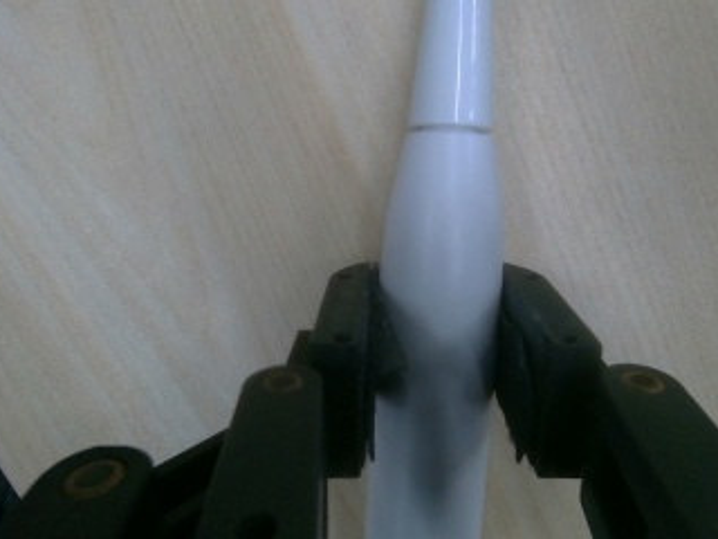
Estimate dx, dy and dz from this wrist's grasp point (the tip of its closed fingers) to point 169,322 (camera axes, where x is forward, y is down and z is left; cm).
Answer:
(0.4, 0.6, 5.9)

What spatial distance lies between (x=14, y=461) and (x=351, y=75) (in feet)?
0.41

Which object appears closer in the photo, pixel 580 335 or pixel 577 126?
pixel 580 335

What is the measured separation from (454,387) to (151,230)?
0.07 m

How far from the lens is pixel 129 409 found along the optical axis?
0.12m

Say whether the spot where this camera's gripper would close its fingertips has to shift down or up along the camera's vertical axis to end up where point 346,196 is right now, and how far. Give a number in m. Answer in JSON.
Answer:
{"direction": "up", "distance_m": 0.022}

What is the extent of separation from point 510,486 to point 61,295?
0.385 ft

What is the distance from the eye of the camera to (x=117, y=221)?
0.11 m

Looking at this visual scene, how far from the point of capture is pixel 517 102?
0.10 meters

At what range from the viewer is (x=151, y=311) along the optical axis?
0.378ft

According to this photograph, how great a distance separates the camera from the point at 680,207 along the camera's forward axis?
10.4cm

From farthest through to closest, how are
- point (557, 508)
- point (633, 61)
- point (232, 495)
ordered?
point (557, 508) > point (633, 61) > point (232, 495)

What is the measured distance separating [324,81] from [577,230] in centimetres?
6.4

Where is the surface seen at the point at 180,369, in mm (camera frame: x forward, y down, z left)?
(118, 24, 42)

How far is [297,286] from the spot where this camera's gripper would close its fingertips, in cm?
2.9

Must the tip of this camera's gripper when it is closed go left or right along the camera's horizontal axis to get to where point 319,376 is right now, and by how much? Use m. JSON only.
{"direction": "left", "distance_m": 0.021}

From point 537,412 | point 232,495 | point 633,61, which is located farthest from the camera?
point 633,61

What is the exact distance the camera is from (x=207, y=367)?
0.386ft

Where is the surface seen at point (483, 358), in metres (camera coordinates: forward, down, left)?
(0.085, 0.016, -0.022)

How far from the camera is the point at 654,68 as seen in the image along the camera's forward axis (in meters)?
0.10

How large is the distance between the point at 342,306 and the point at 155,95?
0.06 meters

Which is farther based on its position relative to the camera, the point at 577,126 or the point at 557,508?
the point at 557,508

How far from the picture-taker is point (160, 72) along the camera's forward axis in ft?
0.34

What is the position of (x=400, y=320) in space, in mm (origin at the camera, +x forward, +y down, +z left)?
(86, 9, -7)

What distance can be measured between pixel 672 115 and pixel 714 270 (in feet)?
0.12

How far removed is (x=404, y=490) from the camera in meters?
0.09

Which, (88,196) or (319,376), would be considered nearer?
(319,376)
